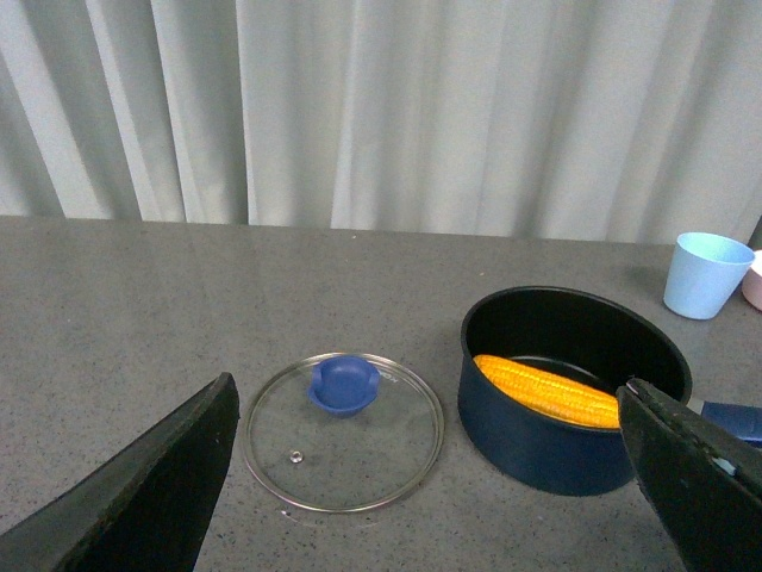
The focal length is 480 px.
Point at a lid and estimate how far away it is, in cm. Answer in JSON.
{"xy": [343, 434], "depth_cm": 39.7}
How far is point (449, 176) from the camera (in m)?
0.68
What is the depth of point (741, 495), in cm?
7.0
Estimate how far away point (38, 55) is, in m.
0.61
